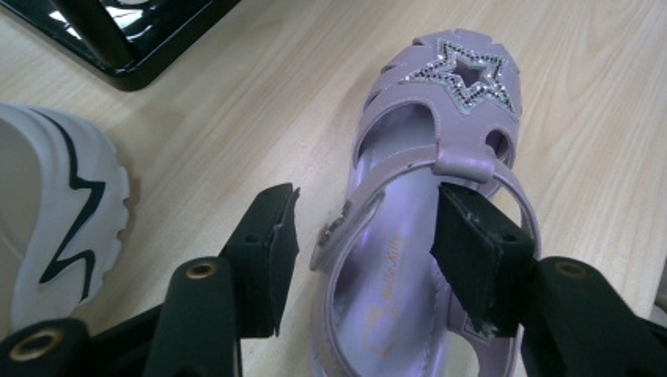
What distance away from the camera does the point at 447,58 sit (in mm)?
144

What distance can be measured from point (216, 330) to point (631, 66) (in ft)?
0.887

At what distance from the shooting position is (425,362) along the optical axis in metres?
0.130

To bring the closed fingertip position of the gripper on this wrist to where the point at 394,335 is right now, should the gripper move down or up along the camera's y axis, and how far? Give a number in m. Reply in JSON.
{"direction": "down", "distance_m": 0.049}

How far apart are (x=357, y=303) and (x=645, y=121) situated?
197 mm

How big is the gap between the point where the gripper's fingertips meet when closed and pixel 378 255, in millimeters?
36

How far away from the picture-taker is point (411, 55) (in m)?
0.150

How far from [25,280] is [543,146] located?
232mm

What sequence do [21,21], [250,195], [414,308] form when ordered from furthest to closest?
[21,21]
[250,195]
[414,308]

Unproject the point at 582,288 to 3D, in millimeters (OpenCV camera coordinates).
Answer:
(46, 18, 62)

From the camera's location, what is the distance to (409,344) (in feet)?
0.428

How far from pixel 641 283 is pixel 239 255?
0.189 m

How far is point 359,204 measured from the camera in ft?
0.288

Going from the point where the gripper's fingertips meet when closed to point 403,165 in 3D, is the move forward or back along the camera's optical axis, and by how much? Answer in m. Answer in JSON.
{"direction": "back", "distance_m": 0.029}

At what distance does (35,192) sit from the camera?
4.52 inches

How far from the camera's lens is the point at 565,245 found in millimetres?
165

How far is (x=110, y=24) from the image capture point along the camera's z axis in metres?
0.154

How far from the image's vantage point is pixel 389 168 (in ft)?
0.282

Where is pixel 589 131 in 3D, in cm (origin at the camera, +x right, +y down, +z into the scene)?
(14.2, -3.2, 18.9)

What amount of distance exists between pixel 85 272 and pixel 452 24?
0.762 feet

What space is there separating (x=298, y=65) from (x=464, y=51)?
0.297ft

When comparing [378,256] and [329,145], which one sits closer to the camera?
[378,256]

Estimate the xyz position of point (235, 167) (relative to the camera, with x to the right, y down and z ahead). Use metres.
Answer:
(-0.049, -0.011, 0.170)

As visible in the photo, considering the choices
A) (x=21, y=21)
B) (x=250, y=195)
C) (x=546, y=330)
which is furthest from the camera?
(x=21, y=21)

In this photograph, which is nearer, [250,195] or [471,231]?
[471,231]

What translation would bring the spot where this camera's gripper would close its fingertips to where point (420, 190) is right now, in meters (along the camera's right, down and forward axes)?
(0.027, -0.007, 0.031)

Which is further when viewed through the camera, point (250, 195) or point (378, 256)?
point (250, 195)
